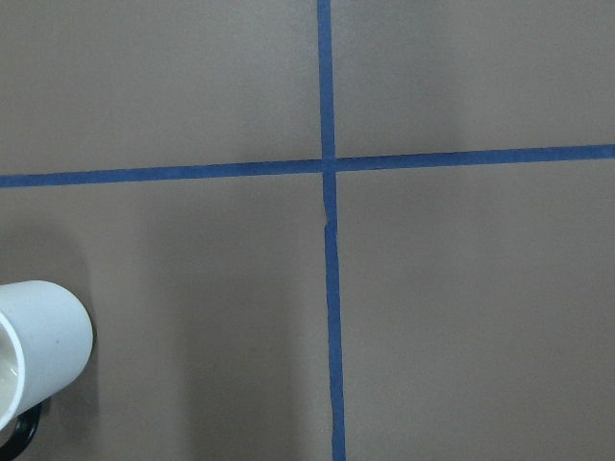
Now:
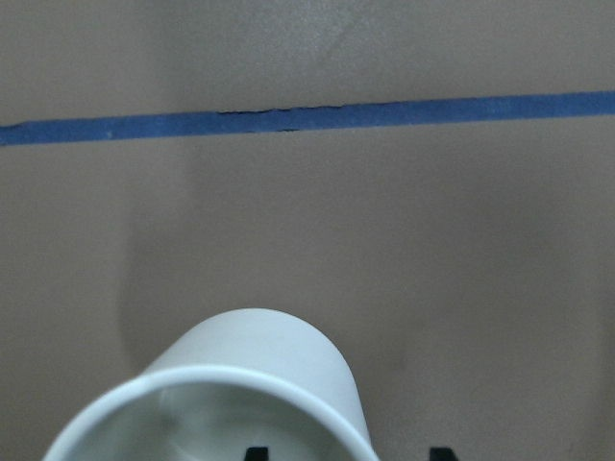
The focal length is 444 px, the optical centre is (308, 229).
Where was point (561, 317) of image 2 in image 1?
[210, 289]
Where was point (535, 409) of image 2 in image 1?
[197, 341]
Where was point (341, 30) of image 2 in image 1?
[90, 131]
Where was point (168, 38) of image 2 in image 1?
[2, 136]
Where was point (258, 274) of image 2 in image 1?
[47, 262]
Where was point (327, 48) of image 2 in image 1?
[83, 140]
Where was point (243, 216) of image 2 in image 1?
[40, 231]
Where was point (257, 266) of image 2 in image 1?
[46, 258]
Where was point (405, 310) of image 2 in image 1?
[125, 284]
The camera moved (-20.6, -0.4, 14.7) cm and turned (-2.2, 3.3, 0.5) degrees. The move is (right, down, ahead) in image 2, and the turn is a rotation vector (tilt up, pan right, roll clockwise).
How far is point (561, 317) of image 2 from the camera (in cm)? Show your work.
In image 1: (210, 289)
Lens distortion: small
Without the rotation = (210, 289) rotated by (2.2, -3.3, -0.5) degrees = (184, 273)
Disparity in x = 184 − 561 = -377 px
Pixels from centre = 184 − 308 = -124 px
Depth = (focal length × move right − pixels from centre × move ahead) ÷ disparity = (444 × (-20.6) − (-124) × 14.7) ÷ (-377) = (-9146.4 − (-1822.8)) ÷ (-377) = -7323.6 ÷ (-377) = 19.4 cm
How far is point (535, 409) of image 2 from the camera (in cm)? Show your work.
In image 1: (197, 341)
Lens distortion: small
Without the rotation = (197, 341) rotated by (2.2, -3.3, -0.5) degrees = (171, 326)
Disparity in x = 171 − 535 = -364 px
Pixels from centre = 171 − 308 = -137 px
Depth = (focal length × move right − pixels from centre × move ahead) ÷ disparity = (444 × (-20.6) − (-137) × 14.7) ÷ (-364) = (-9146.4 − (-2013.9)) ÷ (-364) = -7132.5 ÷ (-364) = 19.6 cm
